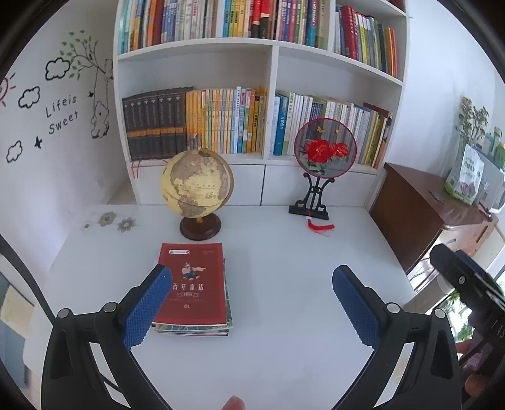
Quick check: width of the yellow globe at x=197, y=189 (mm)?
195 millimetres
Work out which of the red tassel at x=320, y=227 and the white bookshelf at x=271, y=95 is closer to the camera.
The white bookshelf
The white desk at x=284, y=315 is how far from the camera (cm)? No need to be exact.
42 centimetres
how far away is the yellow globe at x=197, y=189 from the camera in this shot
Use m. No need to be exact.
0.46 metres
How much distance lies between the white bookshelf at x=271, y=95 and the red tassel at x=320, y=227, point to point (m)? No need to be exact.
0.48 metres
